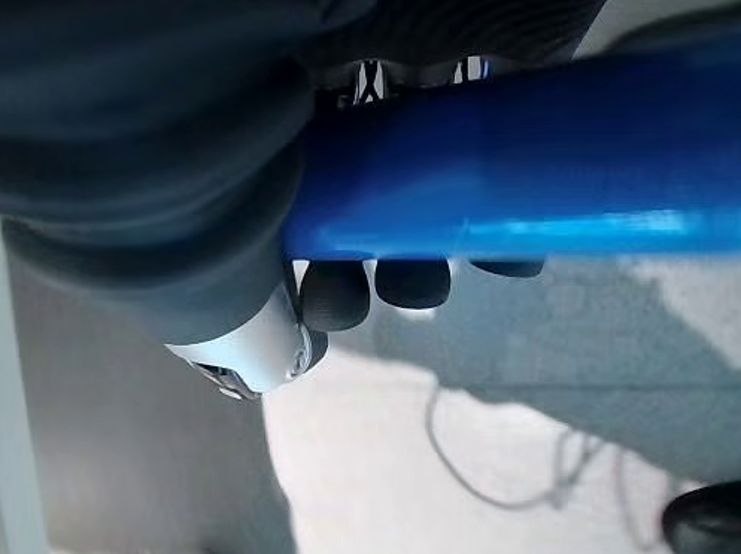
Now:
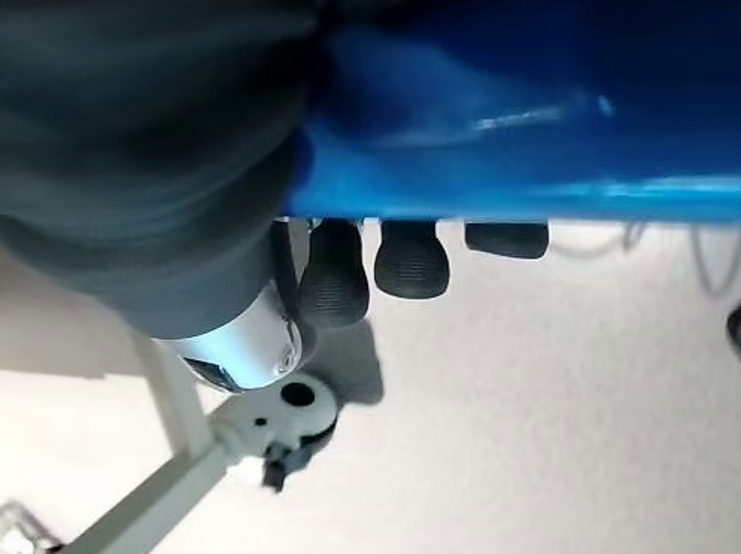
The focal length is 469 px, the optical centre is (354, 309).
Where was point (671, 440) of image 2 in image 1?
out of view
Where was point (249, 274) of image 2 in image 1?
on the gripper
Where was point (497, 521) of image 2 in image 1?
out of view
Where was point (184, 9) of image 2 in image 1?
on the gripper
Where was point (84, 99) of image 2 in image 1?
on the gripper
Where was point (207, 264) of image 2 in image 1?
on the gripper
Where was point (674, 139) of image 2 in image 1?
on the gripper
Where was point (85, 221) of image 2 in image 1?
on the gripper
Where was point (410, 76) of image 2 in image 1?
moved
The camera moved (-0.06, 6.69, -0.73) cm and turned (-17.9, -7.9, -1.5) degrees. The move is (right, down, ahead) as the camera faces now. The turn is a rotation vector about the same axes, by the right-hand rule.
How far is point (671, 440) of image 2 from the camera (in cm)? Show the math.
In image 1: out of view, so can't triangulate
Depth ≈ 44.2 cm
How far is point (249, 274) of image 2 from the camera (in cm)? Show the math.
In image 1: it moves with the camera, so can't triangulate
Depth ≈ 8.7 cm
